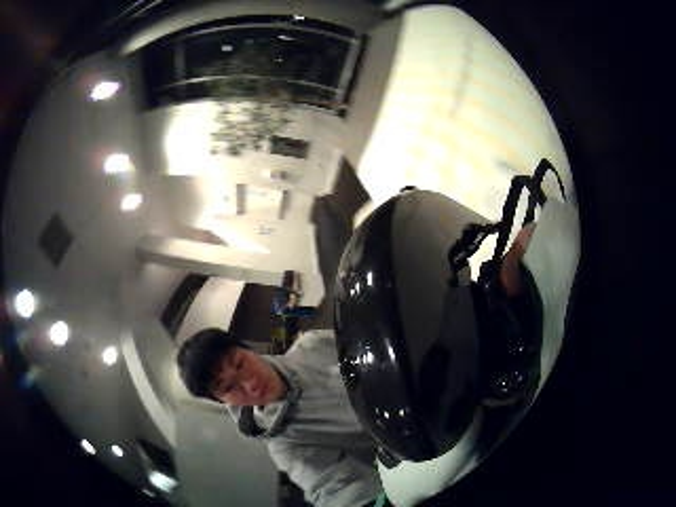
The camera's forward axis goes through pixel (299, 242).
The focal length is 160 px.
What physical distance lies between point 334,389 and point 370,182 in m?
0.715

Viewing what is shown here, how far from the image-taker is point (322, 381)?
15.30 inches

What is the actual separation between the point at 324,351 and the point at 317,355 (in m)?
0.024

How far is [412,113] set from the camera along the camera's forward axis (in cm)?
31.8

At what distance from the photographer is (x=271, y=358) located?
457 millimetres

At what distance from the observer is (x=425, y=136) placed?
0.292 m

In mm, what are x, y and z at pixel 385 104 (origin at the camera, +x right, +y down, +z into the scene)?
(318, -515, 442)

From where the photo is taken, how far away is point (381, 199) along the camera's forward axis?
0.503 m

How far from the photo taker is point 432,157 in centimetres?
28.3

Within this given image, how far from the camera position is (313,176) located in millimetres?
2774

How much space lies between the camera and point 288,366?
0.433 meters

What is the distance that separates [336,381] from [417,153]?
0.673m

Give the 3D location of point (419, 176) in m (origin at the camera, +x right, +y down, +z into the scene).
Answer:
(0.295, -0.164, 0.330)

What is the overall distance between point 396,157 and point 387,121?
0.552 ft

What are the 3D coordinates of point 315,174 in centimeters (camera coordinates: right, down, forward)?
(28.0, -120.2, 273.5)

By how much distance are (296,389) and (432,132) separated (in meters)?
0.772

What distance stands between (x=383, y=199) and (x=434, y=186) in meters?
0.206

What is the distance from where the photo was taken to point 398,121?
389 mm
